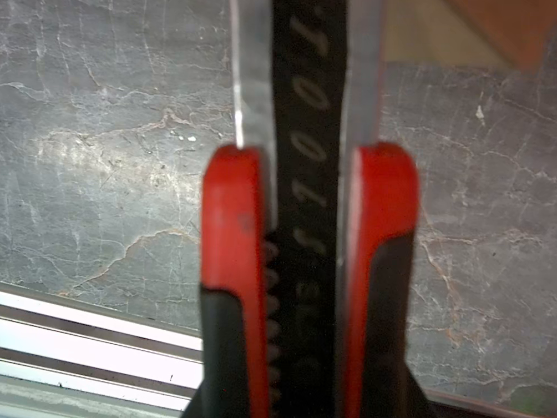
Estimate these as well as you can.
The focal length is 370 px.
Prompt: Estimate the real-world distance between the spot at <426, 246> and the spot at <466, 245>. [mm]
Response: 28 millimeters

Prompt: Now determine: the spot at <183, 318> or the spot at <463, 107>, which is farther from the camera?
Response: the spot at <183, 318>

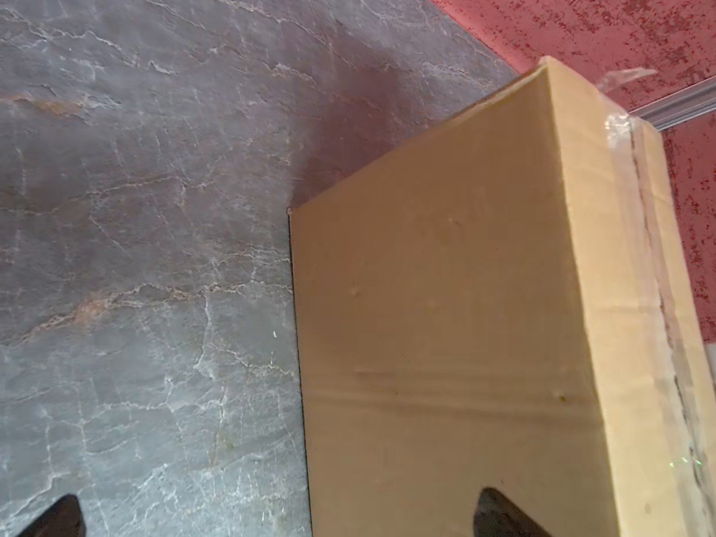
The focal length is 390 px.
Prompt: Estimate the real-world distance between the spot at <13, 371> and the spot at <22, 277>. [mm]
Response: 40 millimeters

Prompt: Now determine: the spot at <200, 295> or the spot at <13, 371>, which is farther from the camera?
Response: the spot at <200, 295>

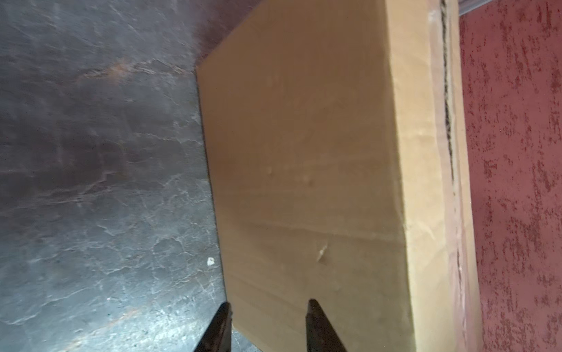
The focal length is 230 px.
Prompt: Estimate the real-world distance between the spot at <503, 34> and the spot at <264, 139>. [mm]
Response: 777 millimeters

